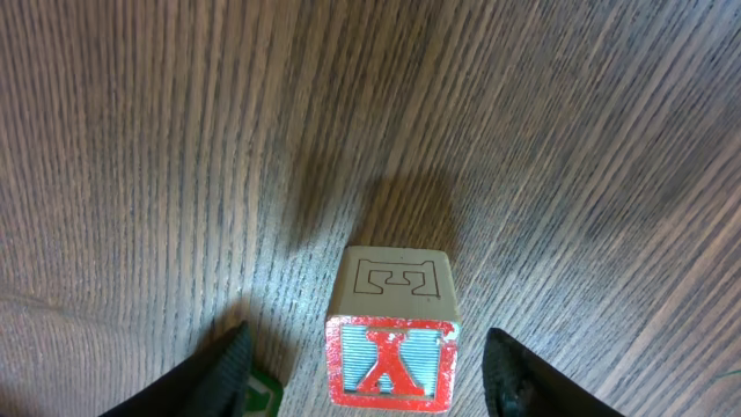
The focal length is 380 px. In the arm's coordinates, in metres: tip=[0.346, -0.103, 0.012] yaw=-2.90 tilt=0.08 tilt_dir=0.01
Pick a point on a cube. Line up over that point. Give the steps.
Cube: at (391, 329)
Spot straight below the gripper: (366, 345)
Gap right in the image ≈ 0.006 m
Gap up in the image ≈ 0.013 m
Image right, in the arm's axes = (cos(yaw), sin(yaw)) = (cos(-2.90), sin(-2.90)) = (-0.971, -0.239)
Image up, in the arm's axes = (-sin(yaw), cos(yaw)) = (0.239, -0.971)
Move = gap right × image right + gap up × image up = 0.006 × (-0.971, -0.239) + 0.013 × (0.239, -0.971) = (-0.003, -0.014) m
Goal = tip + move = (0.346, -0.103) + (-0.003, -0.014) = (0.343, -0.117) m
Length of the move = √((-0.003)² + (-0.014)²) = 0.014 m
Already lined up (within 0.02 m)? 0.014 < 0.02, so yes
